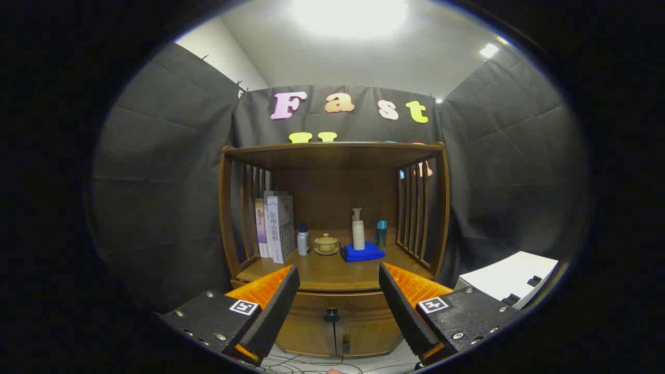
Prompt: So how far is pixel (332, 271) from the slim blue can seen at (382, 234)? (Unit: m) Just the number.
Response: 0.248

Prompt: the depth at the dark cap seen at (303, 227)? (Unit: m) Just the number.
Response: 0.565

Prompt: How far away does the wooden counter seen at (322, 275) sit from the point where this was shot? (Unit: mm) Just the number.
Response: 422

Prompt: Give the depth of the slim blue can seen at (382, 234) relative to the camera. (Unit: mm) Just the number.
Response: 594

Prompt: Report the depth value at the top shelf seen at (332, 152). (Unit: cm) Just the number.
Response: 40.4

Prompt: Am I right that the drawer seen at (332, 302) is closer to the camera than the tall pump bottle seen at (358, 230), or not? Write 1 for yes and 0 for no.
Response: 1

